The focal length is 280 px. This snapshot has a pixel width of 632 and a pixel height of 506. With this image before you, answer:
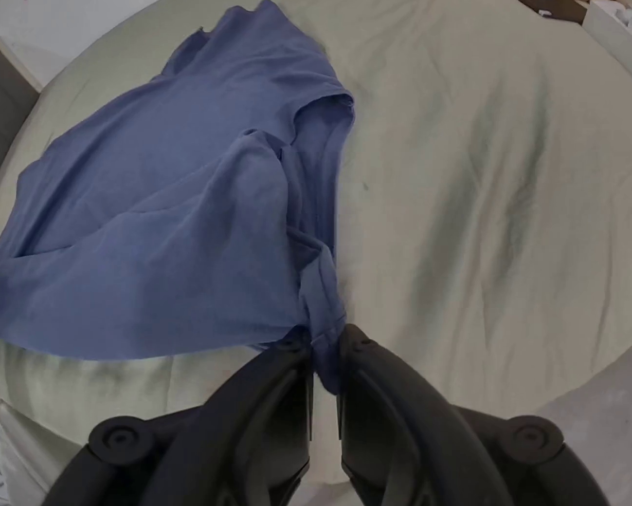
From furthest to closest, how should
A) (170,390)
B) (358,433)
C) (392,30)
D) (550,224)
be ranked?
1. (392,30)
2. (170,390)
3. (550,224)
4. (358,433)

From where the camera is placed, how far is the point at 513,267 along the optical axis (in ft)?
0.514

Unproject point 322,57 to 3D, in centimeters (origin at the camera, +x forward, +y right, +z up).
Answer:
(24.7, 0.6, 20.9)

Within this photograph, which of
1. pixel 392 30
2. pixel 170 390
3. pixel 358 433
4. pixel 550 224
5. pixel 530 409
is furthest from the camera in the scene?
pixel 392 30

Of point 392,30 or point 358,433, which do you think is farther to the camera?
point 392,30

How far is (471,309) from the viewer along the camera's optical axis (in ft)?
0.510

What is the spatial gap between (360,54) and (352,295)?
0.817ft

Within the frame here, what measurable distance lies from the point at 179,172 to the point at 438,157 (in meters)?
0.231

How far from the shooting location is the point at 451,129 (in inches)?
7.71

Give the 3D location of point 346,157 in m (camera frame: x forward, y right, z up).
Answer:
(0.207, 0.024, 0.075)

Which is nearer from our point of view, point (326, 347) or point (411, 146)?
point (326, 347)

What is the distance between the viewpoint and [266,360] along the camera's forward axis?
0.082 m

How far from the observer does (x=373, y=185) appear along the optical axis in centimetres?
19.4

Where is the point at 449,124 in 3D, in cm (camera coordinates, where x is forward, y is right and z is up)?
(19.7, 11.3, 10.5)

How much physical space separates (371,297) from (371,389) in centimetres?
10.3

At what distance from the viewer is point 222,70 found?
0.271m

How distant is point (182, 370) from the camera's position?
7.44 inches

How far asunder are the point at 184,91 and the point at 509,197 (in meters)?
0.364

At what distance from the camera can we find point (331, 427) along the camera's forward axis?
0.509ft

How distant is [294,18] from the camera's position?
297 mm

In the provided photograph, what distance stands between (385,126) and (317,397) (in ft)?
0.686

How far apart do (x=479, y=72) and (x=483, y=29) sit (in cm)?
11.3

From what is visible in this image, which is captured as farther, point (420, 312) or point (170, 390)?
point (170, 390)
